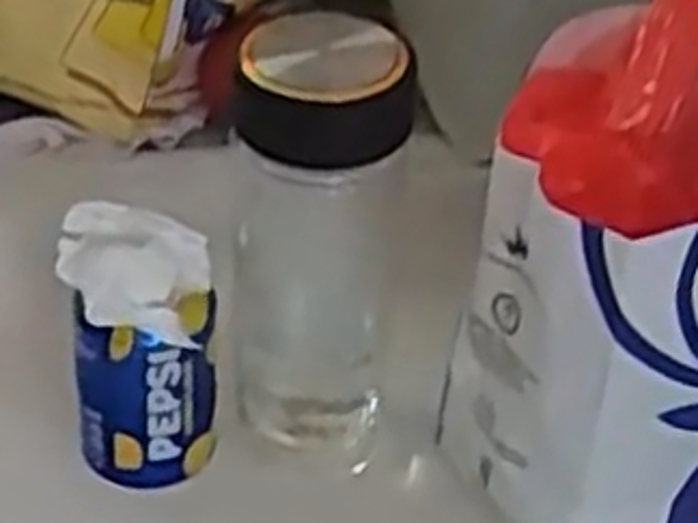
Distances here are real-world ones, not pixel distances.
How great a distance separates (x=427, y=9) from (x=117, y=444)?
28.6 centimetres

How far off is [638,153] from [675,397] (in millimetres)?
101

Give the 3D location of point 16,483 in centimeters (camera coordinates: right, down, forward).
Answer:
(-15.7, 10.5, 70.5)

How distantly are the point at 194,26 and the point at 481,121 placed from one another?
16.5 centimetres

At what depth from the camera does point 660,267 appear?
0.576 metres

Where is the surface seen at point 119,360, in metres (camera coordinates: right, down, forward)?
(-0.102, 0.044, 0.666)

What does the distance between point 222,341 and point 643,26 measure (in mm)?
237

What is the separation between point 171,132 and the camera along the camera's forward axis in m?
0.838

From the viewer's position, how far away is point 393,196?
926 millimetres

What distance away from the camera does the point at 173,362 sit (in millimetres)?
663

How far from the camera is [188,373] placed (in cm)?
67.1

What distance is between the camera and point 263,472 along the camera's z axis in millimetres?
723

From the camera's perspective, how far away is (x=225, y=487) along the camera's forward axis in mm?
721

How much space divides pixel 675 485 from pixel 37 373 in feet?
1.016

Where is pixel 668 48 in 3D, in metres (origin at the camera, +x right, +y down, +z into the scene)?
(0.133, -0.089, 0.637)

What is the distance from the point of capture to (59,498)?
2.304 ft

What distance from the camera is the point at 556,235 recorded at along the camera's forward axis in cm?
58.7
